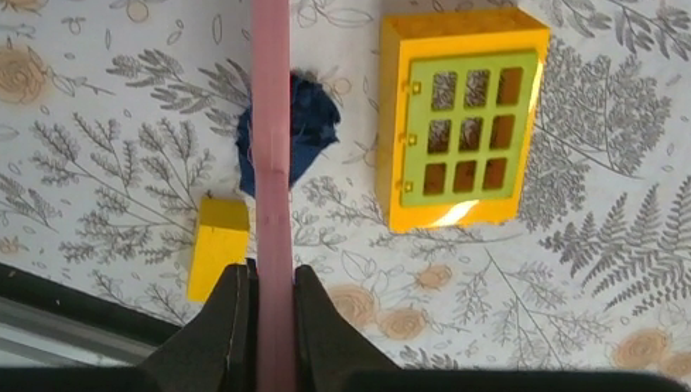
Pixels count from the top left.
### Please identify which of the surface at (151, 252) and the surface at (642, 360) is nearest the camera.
The surface at (151, 252)

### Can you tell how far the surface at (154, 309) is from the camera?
34.3 centimeters

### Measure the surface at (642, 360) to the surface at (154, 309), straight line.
33.5 centimeters

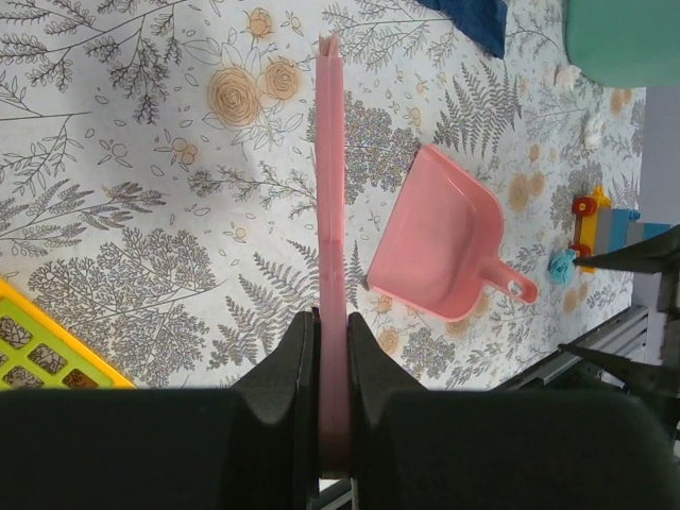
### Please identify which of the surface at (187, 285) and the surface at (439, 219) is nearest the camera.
The surface at (187, 285)

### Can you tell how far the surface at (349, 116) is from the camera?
37.5 centimeters

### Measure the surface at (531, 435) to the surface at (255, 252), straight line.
31.5 centimeters

